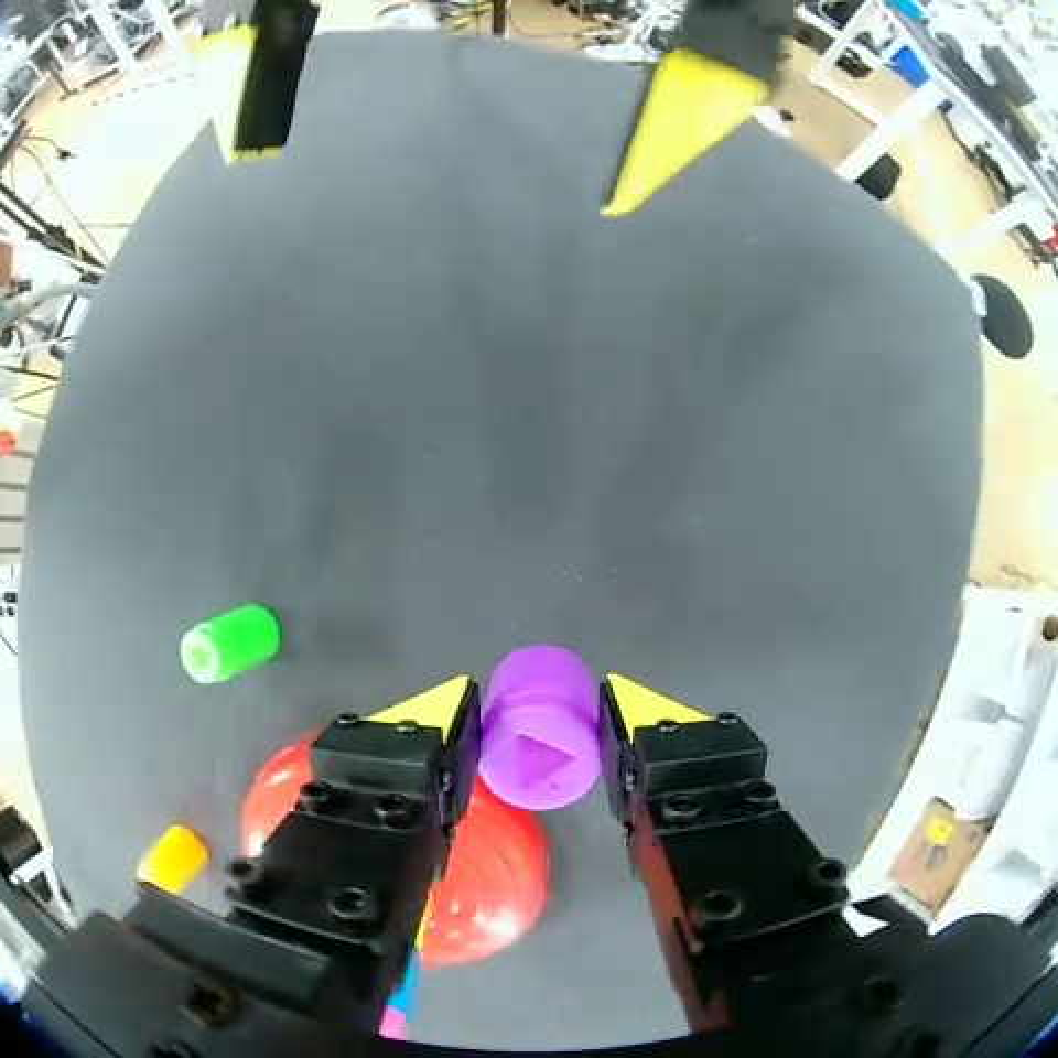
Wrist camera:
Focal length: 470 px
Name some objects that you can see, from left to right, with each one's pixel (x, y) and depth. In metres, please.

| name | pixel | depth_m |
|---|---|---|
| green cylinder | [219, 649] | 0.143 |
| red plate | [492, 889] | 0.175 |

